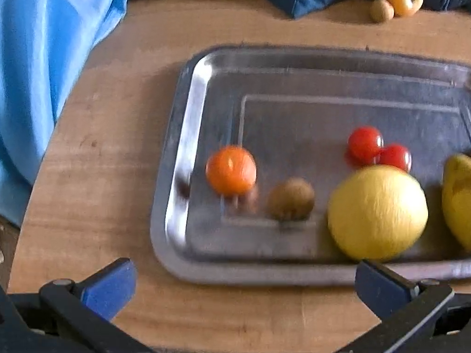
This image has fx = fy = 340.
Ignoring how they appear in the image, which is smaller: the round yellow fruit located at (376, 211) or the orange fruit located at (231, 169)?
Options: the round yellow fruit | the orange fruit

the orange fruit

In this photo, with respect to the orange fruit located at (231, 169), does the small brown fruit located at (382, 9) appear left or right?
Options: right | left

right

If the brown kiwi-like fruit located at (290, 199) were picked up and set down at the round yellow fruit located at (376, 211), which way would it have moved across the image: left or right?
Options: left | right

right

